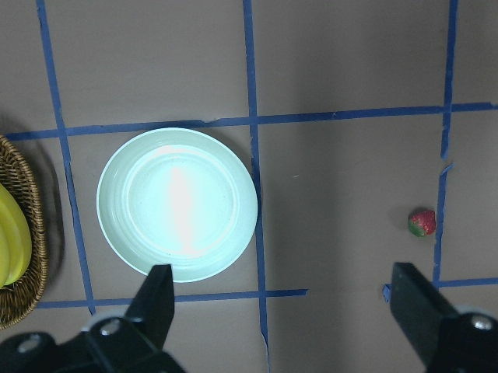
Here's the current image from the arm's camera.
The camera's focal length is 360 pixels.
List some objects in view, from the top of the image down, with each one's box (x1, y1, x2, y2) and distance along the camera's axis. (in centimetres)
1. white plate: [96, 128, 258, 282]; 46.5 cm
2. brown wicker basket: [0, 135, 48, 329]; 47.9 cm
3. yellow banana: [0, 184, 31, 284]; 43.3 cm
4. red strawberry: [408, 210, 436, 237]; 45.7 cm
5. yellow banana: [0, 227, 10, 288]; 42.0 cm

